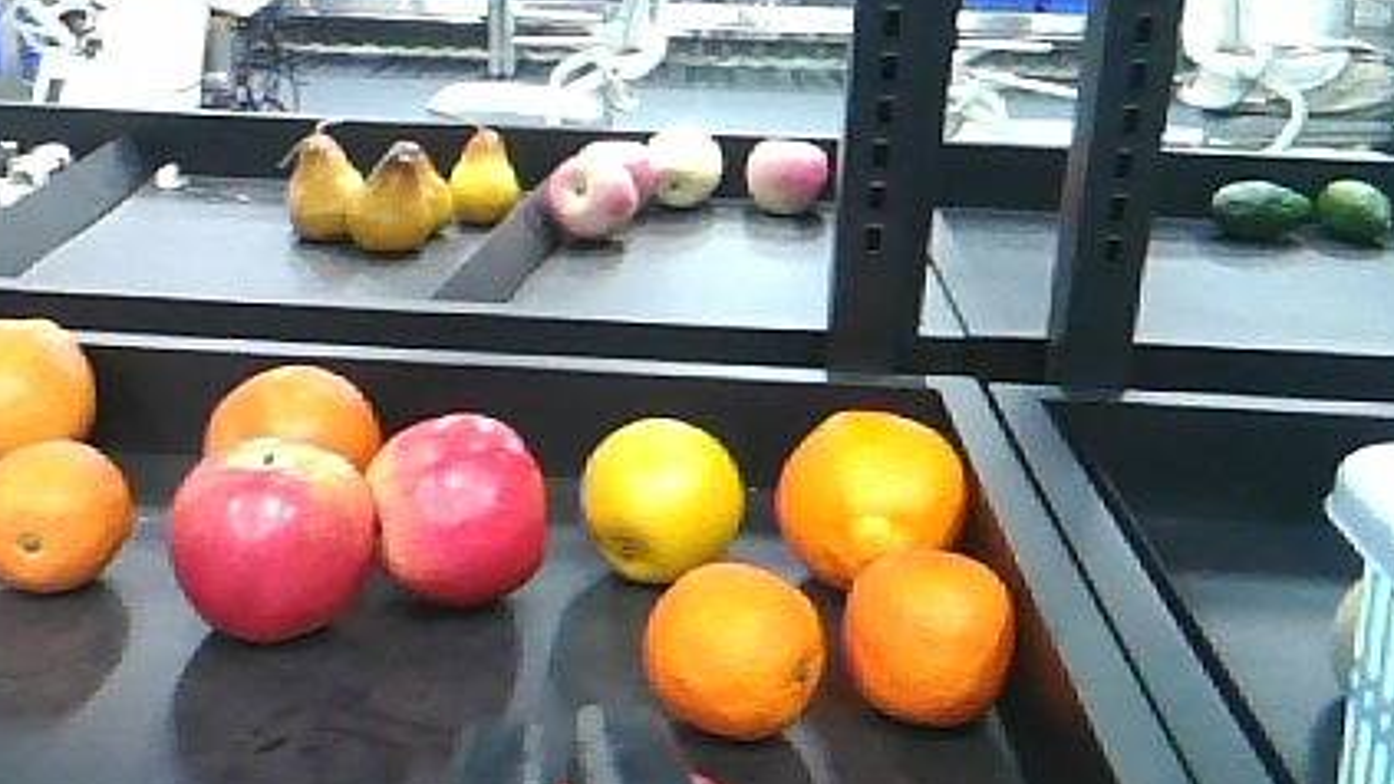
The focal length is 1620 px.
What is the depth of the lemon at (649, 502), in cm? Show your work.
True size ≈ 8.1 cm
Opposite edges: (588, 533), (733, 461)
Size in the image = sqrt((733 - 588)^2 + (533 - 461)^2) = 162 px
Distance = focal length * true size / size in the image = 1620 * 8.1 / 162 = 81.0 cm
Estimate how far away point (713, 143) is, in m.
1.659
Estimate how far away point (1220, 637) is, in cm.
80.1
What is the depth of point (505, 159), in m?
1.591
